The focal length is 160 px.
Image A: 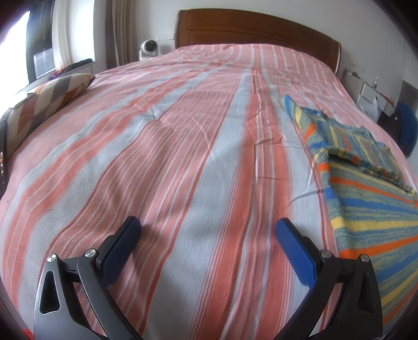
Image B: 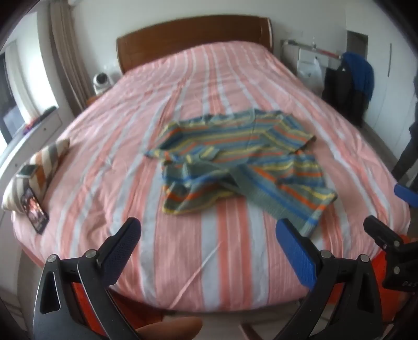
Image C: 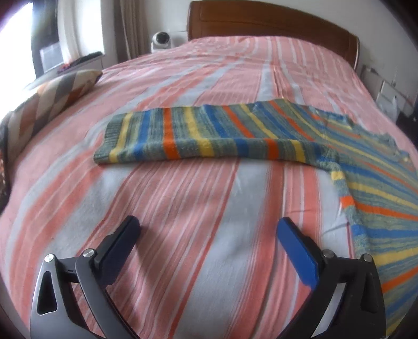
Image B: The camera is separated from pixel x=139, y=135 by 48 cm.
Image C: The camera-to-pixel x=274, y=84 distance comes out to 31 cm.
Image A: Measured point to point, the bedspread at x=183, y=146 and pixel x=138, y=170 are 5 cm apart.
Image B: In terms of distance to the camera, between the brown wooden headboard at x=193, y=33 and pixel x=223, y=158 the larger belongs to the brown wooden headboard at x=193, y=33.
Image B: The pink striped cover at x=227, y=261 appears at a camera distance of 22 cm.
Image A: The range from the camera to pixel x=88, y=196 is 10 cm.
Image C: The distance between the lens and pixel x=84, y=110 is 23 cm.
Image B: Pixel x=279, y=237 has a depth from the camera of 10 cm.
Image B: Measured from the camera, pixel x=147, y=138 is 46 cm away.
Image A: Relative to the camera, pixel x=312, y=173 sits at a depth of 14 cm.
